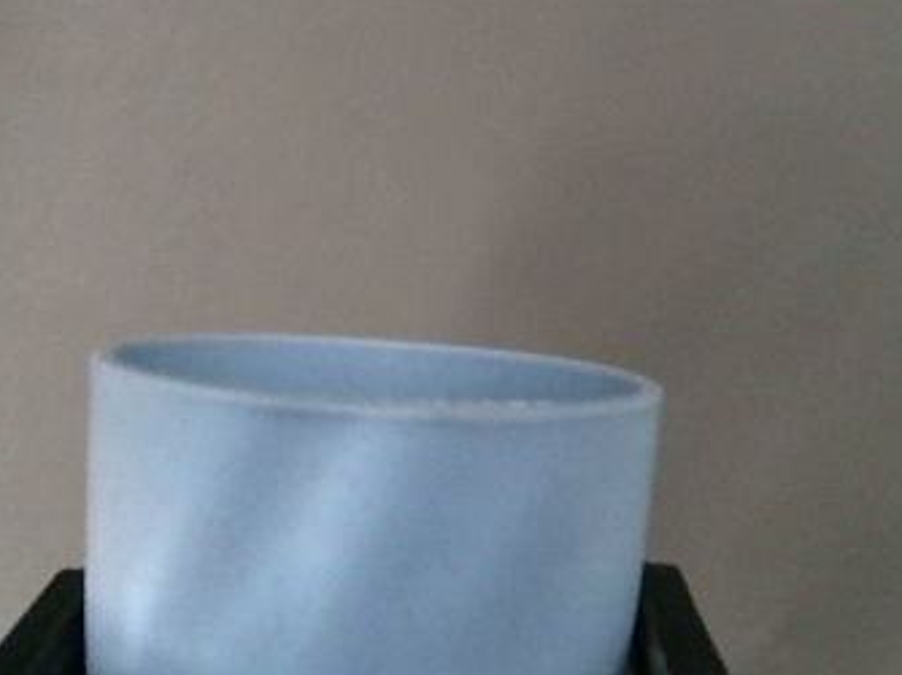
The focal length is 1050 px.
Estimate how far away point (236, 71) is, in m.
0.537
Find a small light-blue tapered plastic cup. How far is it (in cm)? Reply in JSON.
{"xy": [363, 581], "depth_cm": 10.6}
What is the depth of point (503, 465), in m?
0.107
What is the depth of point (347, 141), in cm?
55.1
